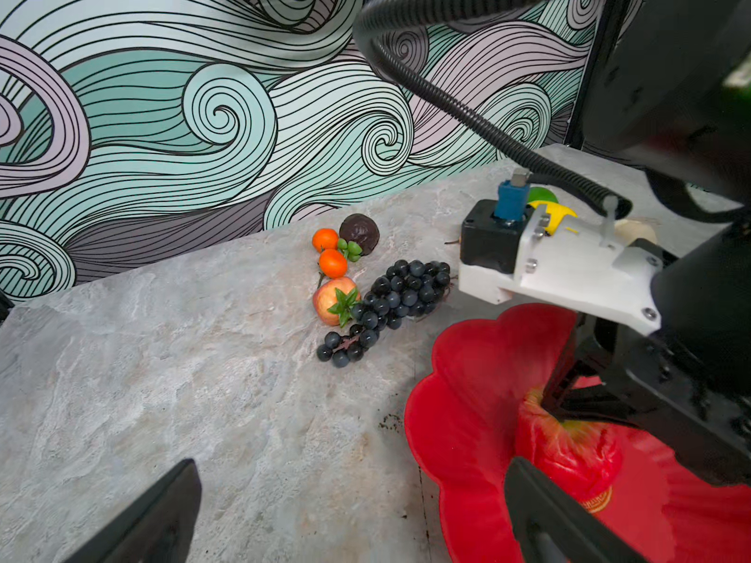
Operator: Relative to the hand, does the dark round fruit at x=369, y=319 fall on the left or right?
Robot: Right, that's it.
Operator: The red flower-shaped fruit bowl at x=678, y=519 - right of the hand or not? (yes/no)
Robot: Yes
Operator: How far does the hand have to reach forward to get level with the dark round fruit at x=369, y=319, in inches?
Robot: Estimated 9.1 in.
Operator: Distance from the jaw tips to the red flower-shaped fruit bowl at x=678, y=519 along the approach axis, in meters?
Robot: Close to 0.067 m.
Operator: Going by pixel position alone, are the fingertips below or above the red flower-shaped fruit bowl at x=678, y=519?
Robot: In the shot, the fingertips are above the red flower-shaped fruit bowl at x=678, y=519.
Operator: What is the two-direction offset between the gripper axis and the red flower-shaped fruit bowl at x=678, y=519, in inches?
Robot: Move 9.1 in to the right and 5.8 in down.
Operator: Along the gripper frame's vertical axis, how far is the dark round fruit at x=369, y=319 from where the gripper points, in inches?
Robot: In the gripper's own frame, the vertical correction needed to align with the dark round fruit at x=369, y=319 is 3.7 in down.
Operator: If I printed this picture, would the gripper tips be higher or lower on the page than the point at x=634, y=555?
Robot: In the picture, the gripper tips appear higher than the point at x=634, y=555.
